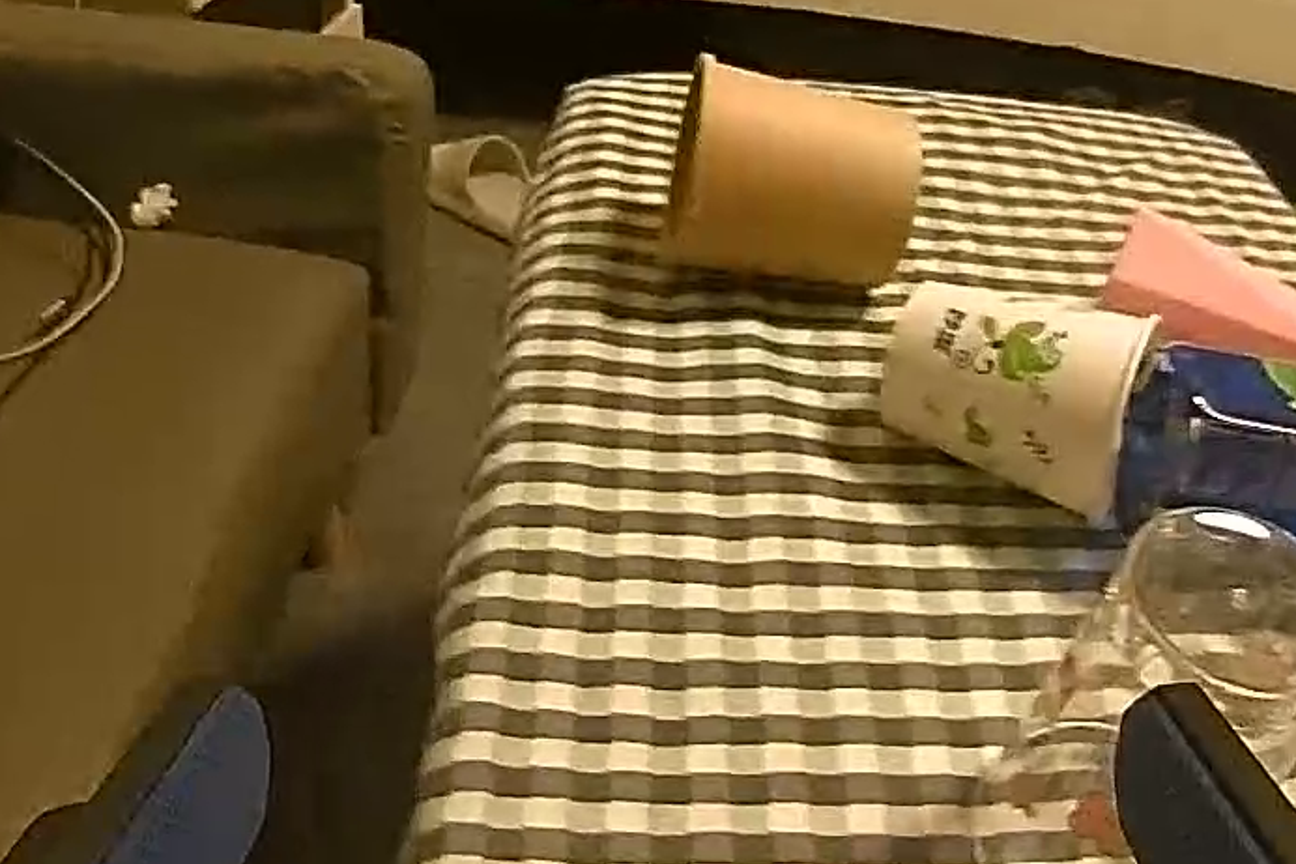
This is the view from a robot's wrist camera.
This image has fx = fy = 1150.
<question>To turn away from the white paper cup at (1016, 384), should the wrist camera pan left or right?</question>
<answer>left</answer>
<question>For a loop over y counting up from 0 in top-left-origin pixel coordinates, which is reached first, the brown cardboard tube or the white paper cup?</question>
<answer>the brown cardboard tube</answer>
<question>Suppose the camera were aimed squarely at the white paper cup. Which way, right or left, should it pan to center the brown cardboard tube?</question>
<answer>left</answer>
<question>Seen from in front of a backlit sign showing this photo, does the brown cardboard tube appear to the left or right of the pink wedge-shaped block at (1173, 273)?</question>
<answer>left</answer>
